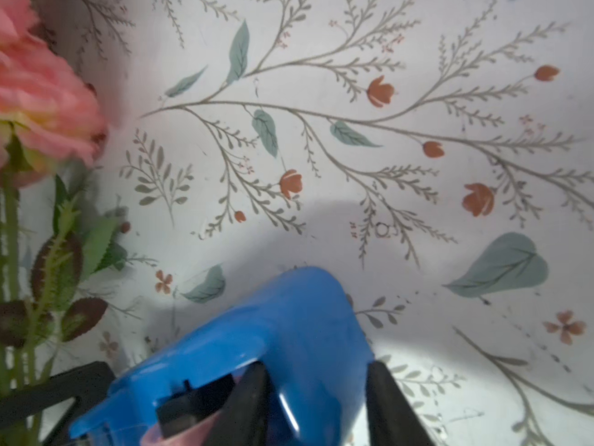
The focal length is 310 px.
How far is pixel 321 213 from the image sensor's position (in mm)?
136

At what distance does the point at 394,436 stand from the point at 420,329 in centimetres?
5.9

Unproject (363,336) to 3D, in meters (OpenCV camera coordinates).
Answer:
(0.028, 0.044, 0.127)

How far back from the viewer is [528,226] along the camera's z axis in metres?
0.105

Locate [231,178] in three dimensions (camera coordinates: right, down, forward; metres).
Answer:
(-0.032, -0.021, 0.154)

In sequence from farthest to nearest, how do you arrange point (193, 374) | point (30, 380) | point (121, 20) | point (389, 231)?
point (121, 20)
point (30, 380)
point (389, 231)
point (193, 374)

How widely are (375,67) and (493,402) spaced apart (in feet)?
0.427

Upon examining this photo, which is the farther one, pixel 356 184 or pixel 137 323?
pixel 137 323

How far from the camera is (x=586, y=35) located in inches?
3.78

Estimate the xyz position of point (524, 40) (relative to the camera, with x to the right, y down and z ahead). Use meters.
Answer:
(0.084, -0.062, 0.103)

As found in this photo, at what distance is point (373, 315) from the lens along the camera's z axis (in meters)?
0.128

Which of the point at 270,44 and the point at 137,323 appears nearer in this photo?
the point at 270,44

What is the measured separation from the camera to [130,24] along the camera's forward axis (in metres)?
0.177

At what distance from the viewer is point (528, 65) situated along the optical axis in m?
0.103

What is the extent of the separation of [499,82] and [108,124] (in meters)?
0.203

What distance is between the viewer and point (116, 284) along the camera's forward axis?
0.186 meters

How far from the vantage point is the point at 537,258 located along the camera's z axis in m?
0.104

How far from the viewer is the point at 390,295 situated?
0.125 metres

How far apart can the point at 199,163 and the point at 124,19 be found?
9.7 cm

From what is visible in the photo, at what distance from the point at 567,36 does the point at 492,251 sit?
7.6 cm

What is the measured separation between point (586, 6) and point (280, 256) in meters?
0.146

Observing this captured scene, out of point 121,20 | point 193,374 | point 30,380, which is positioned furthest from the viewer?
point 121,20

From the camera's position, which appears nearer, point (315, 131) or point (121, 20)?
point (315, 131)
